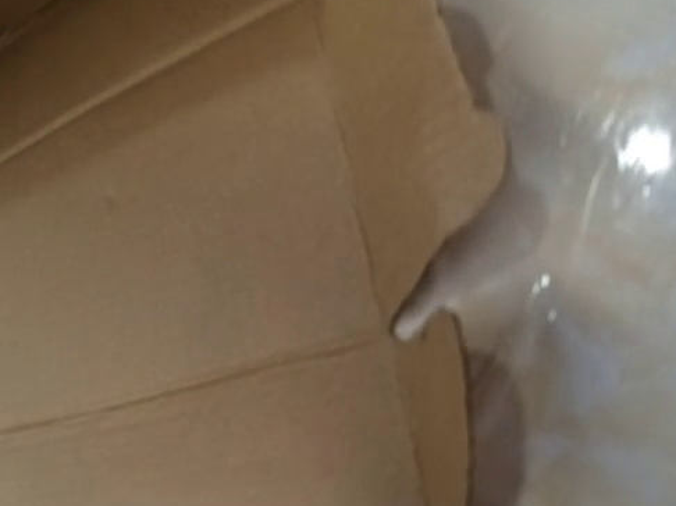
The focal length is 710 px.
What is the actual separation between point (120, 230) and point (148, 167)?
0.064 feet

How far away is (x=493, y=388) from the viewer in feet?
0.46

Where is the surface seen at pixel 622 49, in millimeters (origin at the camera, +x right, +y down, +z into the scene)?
(58, -42, 137)

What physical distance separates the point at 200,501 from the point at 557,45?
0.442ft

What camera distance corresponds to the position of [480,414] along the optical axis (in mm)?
140

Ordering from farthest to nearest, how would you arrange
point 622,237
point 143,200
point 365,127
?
point 143,200
point 365,127
point 622,237

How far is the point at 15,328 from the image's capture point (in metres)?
0.21

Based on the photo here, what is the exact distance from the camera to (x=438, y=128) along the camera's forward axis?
0.479 ft

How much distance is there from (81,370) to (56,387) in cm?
1.2

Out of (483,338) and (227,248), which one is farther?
(227,248)

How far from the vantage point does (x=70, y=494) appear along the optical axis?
0.626 ft

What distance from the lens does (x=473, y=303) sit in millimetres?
145

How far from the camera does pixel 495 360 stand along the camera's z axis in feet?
0.46

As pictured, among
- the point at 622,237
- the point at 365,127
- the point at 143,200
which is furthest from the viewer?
the point at 143,200

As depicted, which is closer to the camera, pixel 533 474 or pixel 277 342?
pixel 533 474

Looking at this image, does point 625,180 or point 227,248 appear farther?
point 227,248

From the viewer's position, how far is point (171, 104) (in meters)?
0.19

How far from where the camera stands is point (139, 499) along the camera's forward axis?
178 millimetres

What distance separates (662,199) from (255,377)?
0.321 ft

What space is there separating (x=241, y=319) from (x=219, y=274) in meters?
0.01

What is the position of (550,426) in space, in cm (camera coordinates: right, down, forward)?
(4.1, 3.4, 13.3)

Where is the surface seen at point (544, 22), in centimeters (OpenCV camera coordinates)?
(4.5, -4.9, 14.6)

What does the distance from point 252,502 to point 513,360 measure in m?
0.07
